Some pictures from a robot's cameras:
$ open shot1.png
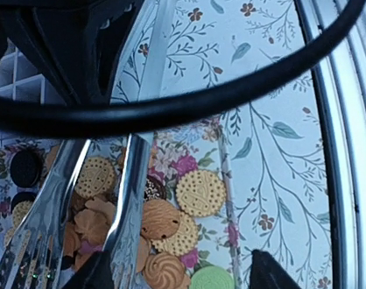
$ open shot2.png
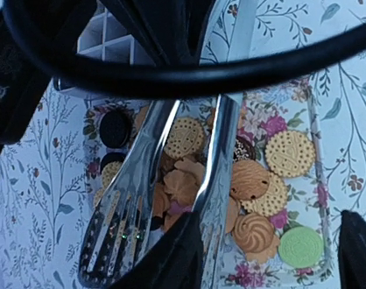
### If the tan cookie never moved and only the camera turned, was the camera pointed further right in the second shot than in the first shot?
no

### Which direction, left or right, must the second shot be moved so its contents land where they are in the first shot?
left

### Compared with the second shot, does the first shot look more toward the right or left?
right

